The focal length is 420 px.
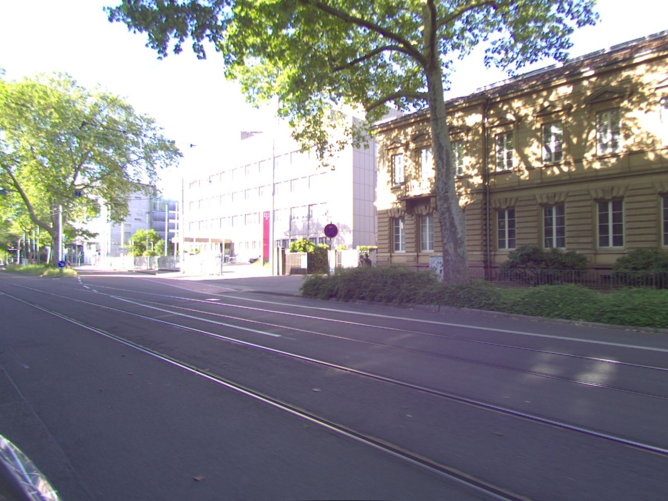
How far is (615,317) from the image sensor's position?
9.10 metres

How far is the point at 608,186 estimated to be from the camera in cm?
1899

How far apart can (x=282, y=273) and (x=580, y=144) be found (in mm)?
22933

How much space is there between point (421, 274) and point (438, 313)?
12.8 ft

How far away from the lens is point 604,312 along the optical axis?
9390 mm

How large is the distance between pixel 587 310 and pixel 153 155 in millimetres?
56244

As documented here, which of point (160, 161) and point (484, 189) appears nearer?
point (484, 189)

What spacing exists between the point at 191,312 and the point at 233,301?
2.84 meters

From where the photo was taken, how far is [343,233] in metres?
61.7

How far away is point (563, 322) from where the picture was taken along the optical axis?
29.0 feet

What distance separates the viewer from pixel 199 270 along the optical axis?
135 feet

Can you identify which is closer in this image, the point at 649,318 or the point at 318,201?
the point at 649,318

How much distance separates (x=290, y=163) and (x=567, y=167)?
181 feet

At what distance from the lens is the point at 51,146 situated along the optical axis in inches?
1517

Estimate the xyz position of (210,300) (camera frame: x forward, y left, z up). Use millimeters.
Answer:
(13290, 3881, -1550)

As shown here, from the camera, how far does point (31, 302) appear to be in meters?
13.5

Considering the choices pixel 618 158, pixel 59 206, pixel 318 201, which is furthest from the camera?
pixel 318 201

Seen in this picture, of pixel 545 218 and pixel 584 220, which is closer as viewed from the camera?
pixel 584 220

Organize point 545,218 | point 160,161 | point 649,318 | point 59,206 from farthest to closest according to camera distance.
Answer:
point 160,161 > point 59,206 > point 545,218 > point 649,318

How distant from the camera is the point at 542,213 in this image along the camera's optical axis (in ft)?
70.2

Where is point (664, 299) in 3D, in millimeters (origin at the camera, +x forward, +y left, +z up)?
(8816, -7145, -1022)

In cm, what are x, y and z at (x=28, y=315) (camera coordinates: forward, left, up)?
(1005, 720, -150)

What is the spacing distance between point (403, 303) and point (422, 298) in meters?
0.70
